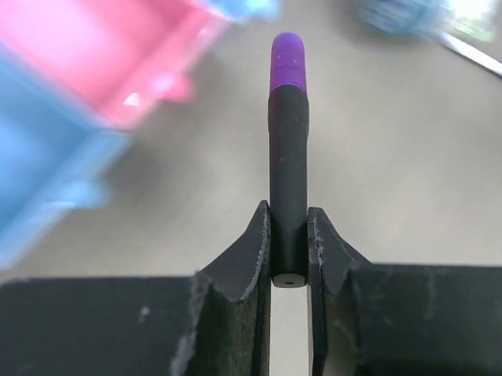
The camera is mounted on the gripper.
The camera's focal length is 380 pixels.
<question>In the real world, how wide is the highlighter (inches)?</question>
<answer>0.5 in</answer>
